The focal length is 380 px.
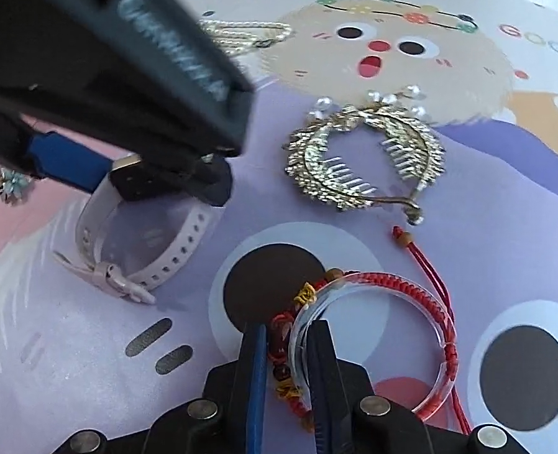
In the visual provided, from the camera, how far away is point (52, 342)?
127mm

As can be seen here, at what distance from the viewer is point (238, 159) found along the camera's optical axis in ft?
0.552

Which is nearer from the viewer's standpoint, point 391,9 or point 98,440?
point 98,440

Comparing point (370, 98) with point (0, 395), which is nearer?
point (0, 395)

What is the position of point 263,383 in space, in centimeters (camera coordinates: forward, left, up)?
(9.5, 0.4, -4.1)

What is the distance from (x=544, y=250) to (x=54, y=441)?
0.199 metres

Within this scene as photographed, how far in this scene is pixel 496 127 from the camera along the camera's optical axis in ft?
0.538

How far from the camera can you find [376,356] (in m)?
0.113

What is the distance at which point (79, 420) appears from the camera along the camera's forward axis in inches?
4.31

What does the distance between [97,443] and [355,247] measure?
0.105 meters

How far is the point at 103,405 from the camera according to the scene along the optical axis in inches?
4.43

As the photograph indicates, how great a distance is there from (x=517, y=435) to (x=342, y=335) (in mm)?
69

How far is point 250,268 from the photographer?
13.7 centimetres

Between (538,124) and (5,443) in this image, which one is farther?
(538,124)

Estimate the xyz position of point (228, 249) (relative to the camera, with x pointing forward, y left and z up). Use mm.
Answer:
(142, 19, -8)

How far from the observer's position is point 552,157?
0.493 ft

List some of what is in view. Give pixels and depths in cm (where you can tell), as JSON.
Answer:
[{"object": "clear bangle", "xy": [422, 300]}, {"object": "watch", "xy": [143, 244], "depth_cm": 14.9}]

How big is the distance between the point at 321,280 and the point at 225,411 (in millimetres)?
63
